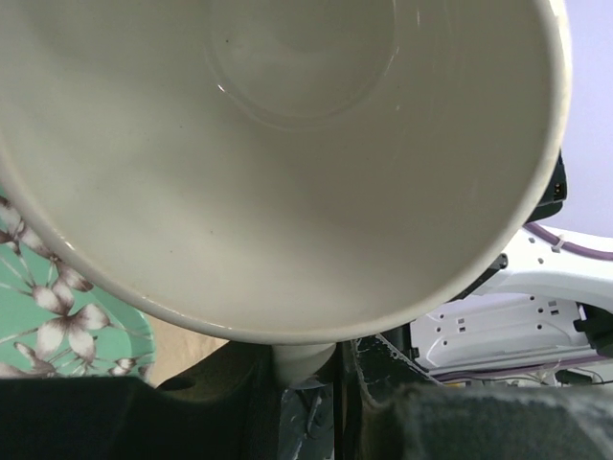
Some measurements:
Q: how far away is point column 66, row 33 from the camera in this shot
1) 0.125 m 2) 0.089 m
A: 2
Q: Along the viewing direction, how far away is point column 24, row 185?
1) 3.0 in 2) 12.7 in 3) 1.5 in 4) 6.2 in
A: 1
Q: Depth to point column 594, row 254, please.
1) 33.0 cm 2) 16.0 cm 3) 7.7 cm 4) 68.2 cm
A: 1
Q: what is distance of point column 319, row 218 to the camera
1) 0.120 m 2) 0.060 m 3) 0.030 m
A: 1
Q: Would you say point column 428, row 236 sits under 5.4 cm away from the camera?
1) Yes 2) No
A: 2
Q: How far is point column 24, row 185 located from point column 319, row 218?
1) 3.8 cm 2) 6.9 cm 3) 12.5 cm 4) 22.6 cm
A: 2
